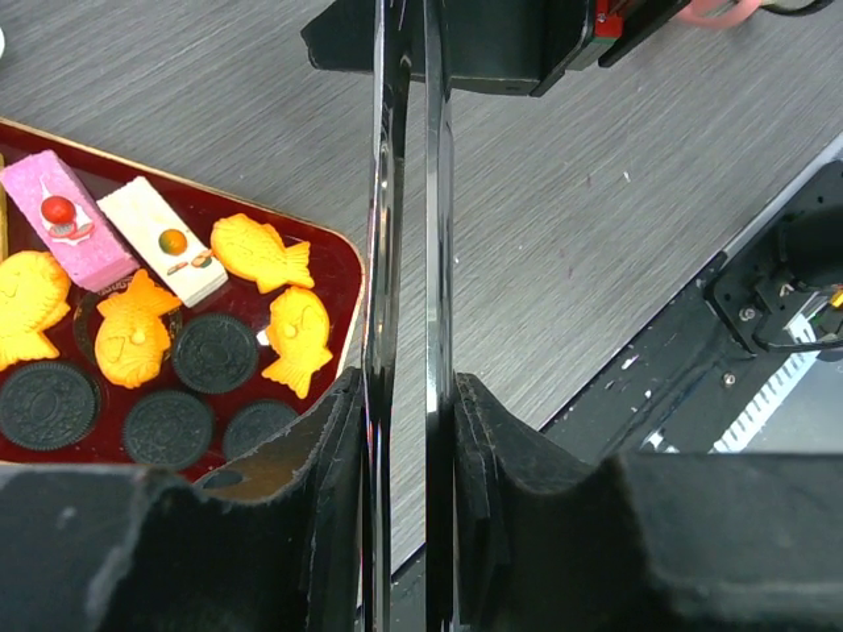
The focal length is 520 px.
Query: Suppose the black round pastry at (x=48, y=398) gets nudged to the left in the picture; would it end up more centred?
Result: No
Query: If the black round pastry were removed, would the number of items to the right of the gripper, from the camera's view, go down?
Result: No
